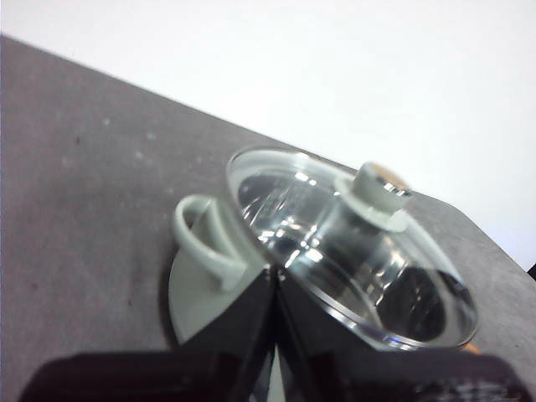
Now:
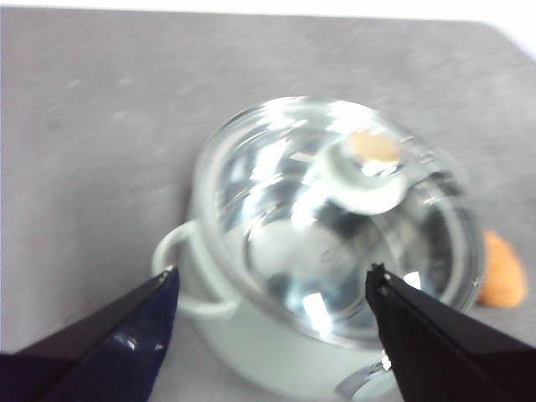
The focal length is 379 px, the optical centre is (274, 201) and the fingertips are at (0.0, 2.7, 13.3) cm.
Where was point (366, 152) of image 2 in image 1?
[384, 176]
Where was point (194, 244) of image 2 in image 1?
[214, 213]
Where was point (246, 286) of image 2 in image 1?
[263, 247]
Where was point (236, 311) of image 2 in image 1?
[242, 274]
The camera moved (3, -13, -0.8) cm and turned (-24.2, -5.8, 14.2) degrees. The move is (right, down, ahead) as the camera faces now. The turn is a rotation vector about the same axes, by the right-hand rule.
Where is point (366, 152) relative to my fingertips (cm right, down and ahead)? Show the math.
Match in image 1: (384, 176)
Lens distortion: small
Without the rotation = (384, 176) rotated by (24.2, 5.8, -14.2) degrees = (414, -42)
Disparity in y = -42 - 152 = -194 px
Pixels from centre = -42 - 201 = -243 px
Depth = (focal length * move down - pixels from centre * move ahead) / disparity = (379 * (-13) - (-243) * (-0.8)) / (-194) = (-4927 - 194.4) / (-194) = -5121.4 / (-194) = 26.4 cm
Right of the camera = (x - centre x) * depth / focal length = (366 - 274) * 26.4 / 379 = 6.4 cm
Down from the camera = (y - centre y) * depth / focal length = (152 - 201) * 26.4 / 379 = -3.4 cm
From the fingertips = (right, down, depth) - fingertips = (6.4, -3.4, 26.4) - (0.0, 2.7, 13.3) = (6.4, -6.1, 13.1) cm
Between the fingers? no
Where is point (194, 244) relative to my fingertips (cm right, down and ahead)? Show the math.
Match in image 1: (214, 213)
Lens distortion: small
Without the rotation = (214, 213) rotated by (24.2, 5.8, -14.2) degrees = (234, 58)
Disparity in y = 58 - 244 = -186 px
Pixels from centre = 58 - 201 = -143 px
Depth = (focal length * move down - pixels from centre * move ahead) / disparity = (379 * (-13) - (-143) * (-0.8)) / (-186) = (-4927 - 114.4) / (-186) = -5041.4 / (-186) = 27.1 cm
Right of the camera = (x - centre x) * depth / focal length = (194 - 274) * 27.1 / 379 = -5.7 cm
Down from the camera = (y - centre y) * depth / focal length = (244 - 201) * 27.1 / 379 = 3.1 cm
From the fingertips = (right, down, depth) - fingertips = (-5.7, 3.1, 27.1) - (0.0, 2.7, 13.3) = (-5.7, 0.4, 13.8) cm
Between the fingers? no
